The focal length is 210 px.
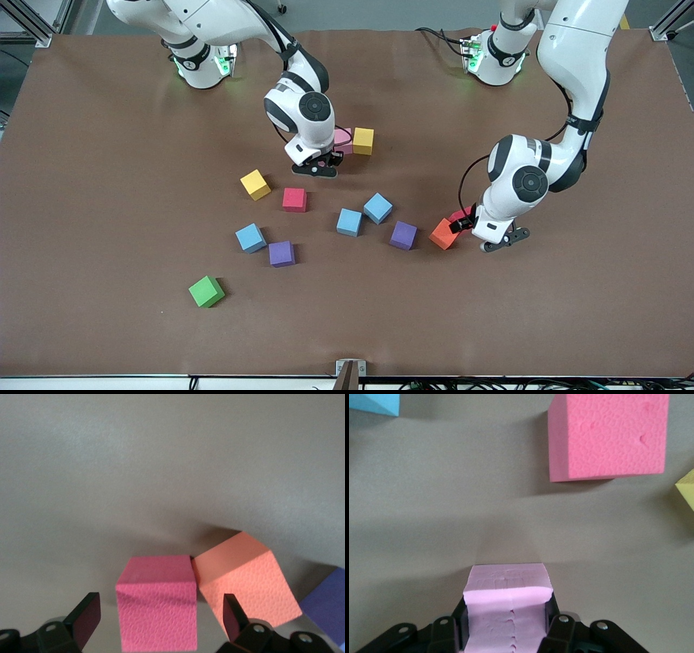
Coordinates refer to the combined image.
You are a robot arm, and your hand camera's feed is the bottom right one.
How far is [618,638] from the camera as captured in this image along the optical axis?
9.6 centimetres

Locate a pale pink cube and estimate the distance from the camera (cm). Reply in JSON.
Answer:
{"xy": [507, 607], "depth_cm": 13.5}

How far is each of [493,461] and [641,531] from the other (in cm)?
14.9

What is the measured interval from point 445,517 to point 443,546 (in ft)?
0.083

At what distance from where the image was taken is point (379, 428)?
163 millimetres

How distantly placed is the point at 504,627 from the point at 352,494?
0.534 ft

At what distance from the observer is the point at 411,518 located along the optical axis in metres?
0.178

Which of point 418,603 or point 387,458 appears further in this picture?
point 418,603

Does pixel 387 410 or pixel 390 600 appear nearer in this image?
pixel 387 410

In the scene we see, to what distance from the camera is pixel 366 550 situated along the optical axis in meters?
0.180

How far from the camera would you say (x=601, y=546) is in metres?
0.194

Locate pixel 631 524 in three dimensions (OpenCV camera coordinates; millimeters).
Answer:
(101, 0, 192)

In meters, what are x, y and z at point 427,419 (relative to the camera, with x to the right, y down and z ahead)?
(-0.076, -0.084, 0.165)

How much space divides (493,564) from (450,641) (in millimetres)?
94

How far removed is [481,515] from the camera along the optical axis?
0.181 metres

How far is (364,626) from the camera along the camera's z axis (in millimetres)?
194

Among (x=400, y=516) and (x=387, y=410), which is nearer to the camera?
(x=387, y=410)

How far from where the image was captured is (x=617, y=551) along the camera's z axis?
0.644ft
